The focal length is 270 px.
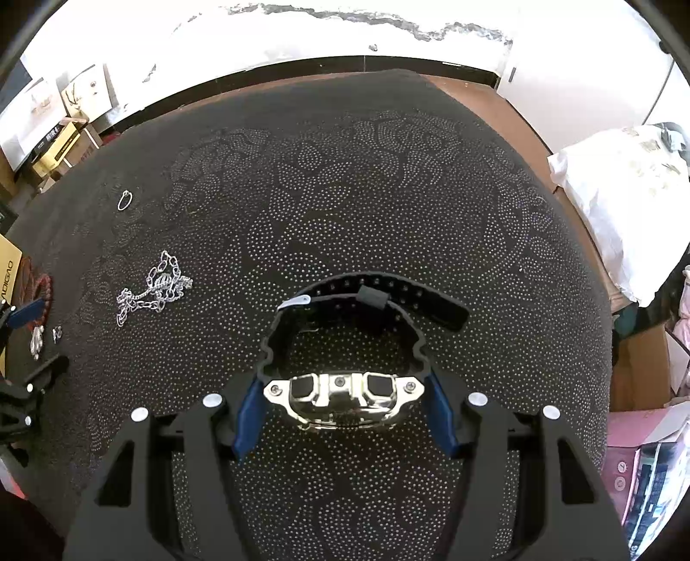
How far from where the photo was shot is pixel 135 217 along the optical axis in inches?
6.29

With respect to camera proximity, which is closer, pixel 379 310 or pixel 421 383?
pixel 421 383

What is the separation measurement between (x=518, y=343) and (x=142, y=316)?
224 millimetres

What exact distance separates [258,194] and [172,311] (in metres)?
0.093

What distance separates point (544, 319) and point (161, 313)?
231 mm

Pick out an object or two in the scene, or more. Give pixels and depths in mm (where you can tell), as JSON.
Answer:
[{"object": "chain", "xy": [151, 289]}, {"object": "white bag", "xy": [621, 190]}, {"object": "black-strapped watch", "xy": [341, 393], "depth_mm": 75}]

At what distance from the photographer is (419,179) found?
166mm

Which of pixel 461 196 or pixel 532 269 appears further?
pixel 461 196

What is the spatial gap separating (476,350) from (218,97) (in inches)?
61.13

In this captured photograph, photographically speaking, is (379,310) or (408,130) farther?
(408,130)

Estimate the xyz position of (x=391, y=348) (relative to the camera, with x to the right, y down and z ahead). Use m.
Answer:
(0.022, 0.031, 0.124)

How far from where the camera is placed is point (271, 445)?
0.345ft

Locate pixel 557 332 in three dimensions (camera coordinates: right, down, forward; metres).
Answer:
(0.130, 0.031, 0.123)

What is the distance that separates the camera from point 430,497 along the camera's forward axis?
0.094 m

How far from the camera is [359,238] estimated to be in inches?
5.80

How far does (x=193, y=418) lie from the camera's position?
6.1 centimetres

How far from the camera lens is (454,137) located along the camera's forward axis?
188 millimetres

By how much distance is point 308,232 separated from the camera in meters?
0.149
